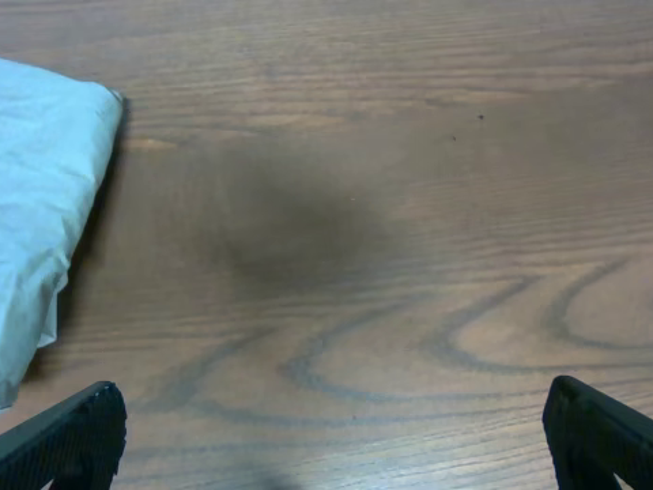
Along the camera's viewing axis, the point at (x=153, y=169) is 39.7 cm out.
The point at (x=576, y=112) lies at roughly 43.1 cm from the camera.
The camera is separated from the point at (x=289, y=61) by 44.7 cm.
Straight-line distance, the point at (x=576, y=112) to the point at (x=444, y=26): 16.2 cm.
The estimated depth of the point at (x=363, y=38) from the camera is 46.1 cm.
The distance between the lens and the point at (x=448, y=64) is 45.0 cm.
The camera is separated from the point at (x=26, y=234) by 29.1 cm.
